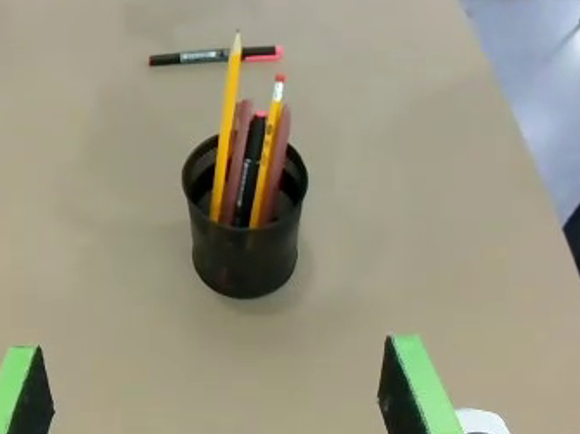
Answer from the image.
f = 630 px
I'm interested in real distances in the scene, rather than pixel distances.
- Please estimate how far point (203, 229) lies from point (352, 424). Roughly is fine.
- 0.17 m.
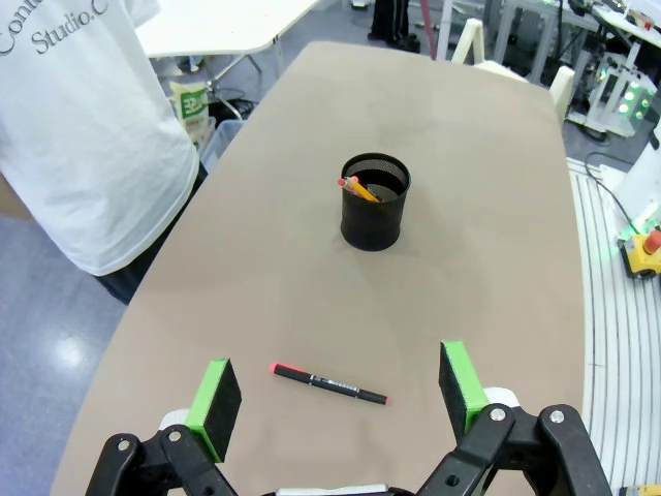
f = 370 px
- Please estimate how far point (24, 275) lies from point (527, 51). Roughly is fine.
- 3.64 m.
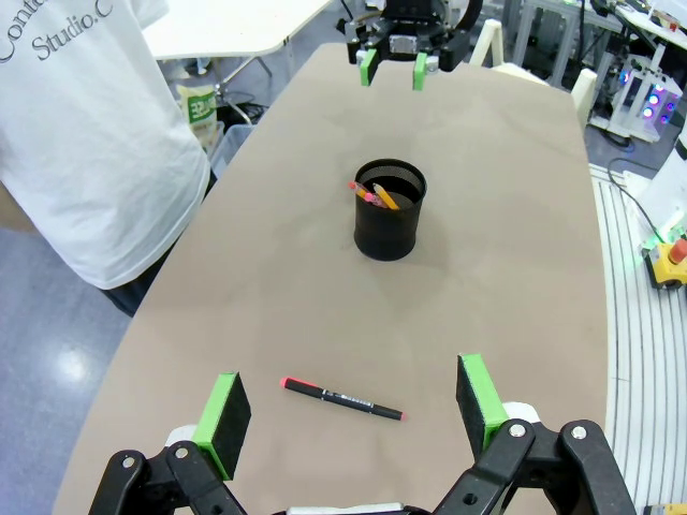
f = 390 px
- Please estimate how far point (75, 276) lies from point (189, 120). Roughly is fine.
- 0.99 m.
